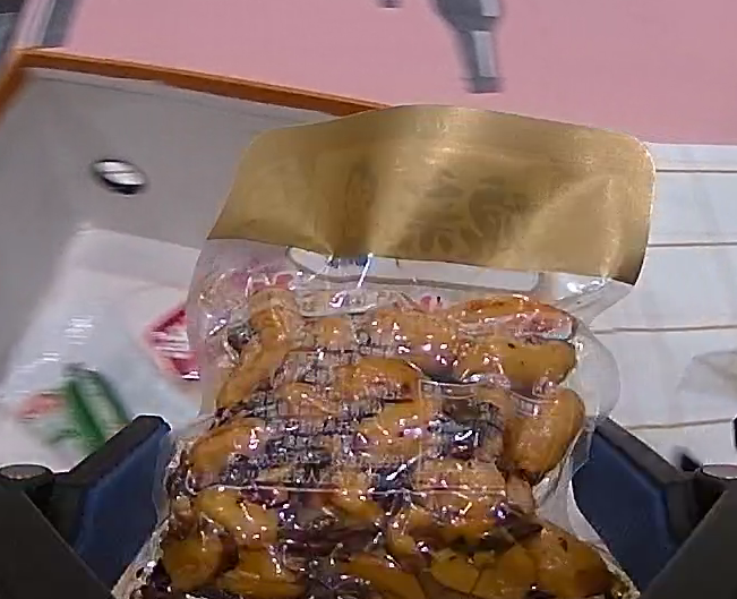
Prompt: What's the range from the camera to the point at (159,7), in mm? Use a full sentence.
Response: From where the picture was taken, the point at (159,7) is about 467 mm away.

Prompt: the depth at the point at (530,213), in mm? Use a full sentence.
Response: The estimated depth of the point at (530,213) from the camera is 148 mm.

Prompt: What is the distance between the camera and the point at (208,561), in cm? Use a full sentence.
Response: The camera is separated from the point at (208,561) by 11.5 cm.

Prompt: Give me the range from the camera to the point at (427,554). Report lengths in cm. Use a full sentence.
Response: The depth of the point at (427,554) is 11.4 cm.

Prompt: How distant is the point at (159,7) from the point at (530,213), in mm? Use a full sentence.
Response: The distance from the point at (530,213) to the point at (159,7) is 386 mm.

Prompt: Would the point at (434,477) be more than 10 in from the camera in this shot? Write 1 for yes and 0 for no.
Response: 0

